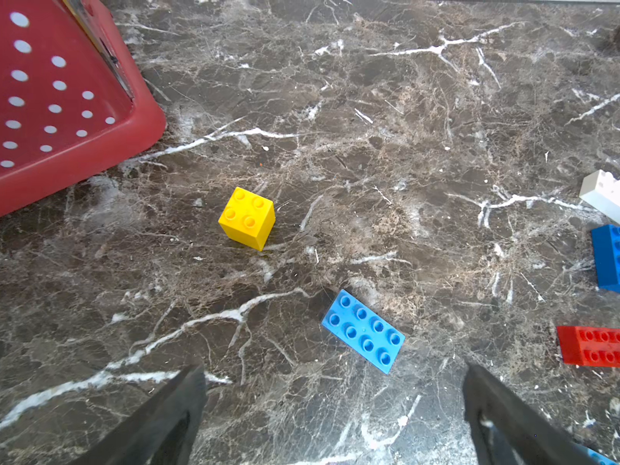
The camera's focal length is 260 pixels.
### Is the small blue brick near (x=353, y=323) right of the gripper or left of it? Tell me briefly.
I'd say right.

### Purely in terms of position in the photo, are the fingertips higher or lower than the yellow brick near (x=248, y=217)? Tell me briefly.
The fingertips are lower in the photo.

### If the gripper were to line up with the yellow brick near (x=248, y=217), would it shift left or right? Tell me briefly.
left

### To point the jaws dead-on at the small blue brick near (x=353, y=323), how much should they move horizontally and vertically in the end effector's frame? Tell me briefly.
Shift 1 in right and 3 in down.

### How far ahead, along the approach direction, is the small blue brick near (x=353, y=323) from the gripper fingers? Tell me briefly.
4 in along the approach axis.

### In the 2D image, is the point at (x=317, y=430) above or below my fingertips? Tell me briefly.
The point at (x=317, y=430) appears below the fingertips in the 2D image.

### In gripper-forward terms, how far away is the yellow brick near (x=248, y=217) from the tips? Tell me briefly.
Looks like 5 in.

